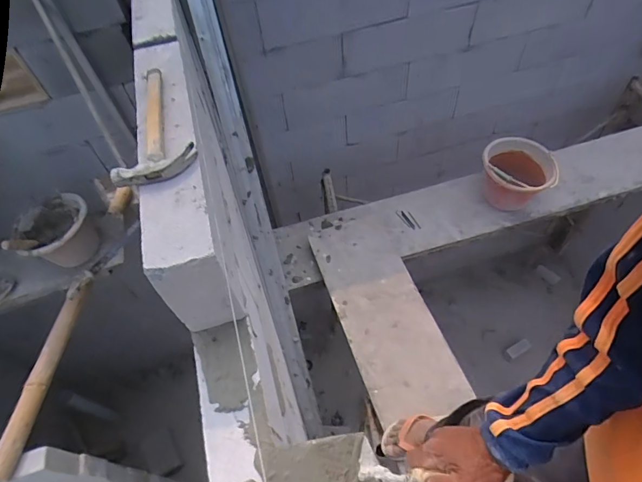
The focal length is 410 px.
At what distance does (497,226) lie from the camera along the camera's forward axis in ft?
5.85

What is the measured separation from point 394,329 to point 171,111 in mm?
1044

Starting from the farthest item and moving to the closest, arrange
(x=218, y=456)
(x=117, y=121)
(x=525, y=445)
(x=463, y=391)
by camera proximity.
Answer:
(x=117, y=121), (x=463, y=391), (x=218, y=456), (x=525, y=445)

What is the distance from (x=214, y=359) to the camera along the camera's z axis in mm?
679

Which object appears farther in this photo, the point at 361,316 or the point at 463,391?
the point at 361,316

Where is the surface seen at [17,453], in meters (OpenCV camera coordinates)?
(-1.061, 0.741, 1.417)

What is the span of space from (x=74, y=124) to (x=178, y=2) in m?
0.84

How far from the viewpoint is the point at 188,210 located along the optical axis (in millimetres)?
607

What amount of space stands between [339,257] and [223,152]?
0.64 m

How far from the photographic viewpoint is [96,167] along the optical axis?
1879mm

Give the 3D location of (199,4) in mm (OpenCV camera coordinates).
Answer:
(-354, -688, 1179)

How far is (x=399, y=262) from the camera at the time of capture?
1.67 meters

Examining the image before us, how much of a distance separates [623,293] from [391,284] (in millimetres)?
1195

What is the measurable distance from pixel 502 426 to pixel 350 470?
0.677 feet

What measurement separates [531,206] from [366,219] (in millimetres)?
733

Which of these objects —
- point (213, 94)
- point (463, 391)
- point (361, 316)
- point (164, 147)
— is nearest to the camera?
point (164, 147)

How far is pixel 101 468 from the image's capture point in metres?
1.78

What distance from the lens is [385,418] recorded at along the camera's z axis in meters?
1.27

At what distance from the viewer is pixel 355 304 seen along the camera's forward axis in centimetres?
150.9

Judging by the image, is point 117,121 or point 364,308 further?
point 117,121

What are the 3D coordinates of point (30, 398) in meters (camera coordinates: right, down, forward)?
(-1.071, 0.580, 1.495)

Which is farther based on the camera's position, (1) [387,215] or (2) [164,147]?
(1) [387,215]

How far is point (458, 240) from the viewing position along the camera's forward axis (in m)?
1.76
